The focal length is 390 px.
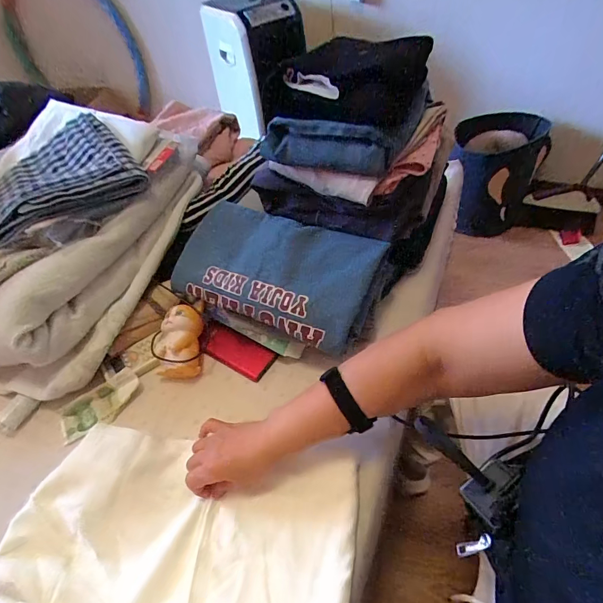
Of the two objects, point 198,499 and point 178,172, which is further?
point 178,172

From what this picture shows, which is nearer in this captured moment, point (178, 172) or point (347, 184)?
point (347, 184)

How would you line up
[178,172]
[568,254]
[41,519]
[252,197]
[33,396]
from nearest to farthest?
[41,519] → [33,396] → [178,172] → [252,197] → [568,254]

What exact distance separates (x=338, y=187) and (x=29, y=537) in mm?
583

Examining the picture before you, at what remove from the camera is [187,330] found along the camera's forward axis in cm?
58.0

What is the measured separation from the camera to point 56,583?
1.348 ft

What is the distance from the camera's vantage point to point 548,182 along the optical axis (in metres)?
1.55

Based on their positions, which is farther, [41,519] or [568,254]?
[568,254]

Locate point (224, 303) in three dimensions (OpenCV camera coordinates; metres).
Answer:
(-0.111, 0.005, 0.554)

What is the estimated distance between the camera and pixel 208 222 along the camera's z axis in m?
0.65

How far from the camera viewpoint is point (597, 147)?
4.963 ft

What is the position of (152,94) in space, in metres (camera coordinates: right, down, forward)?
(-0.724, -0.996, 1.915)

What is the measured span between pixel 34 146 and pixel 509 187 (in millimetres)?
1482

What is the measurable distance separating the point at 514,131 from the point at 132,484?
1.57 meters

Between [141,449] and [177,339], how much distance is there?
15.8 centimetres

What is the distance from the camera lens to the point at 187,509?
0.46 metres

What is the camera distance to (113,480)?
468mm

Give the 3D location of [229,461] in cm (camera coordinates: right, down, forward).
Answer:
(-8.2, 18.2, 42.6)

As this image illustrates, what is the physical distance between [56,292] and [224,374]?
0.863 ft

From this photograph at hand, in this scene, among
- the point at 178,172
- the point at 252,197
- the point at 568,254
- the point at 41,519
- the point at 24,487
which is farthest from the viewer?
the point at 568,254

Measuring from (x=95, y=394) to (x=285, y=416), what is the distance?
1.026 ft

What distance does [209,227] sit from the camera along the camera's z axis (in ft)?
2.12

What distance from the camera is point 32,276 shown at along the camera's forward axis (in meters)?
0.52
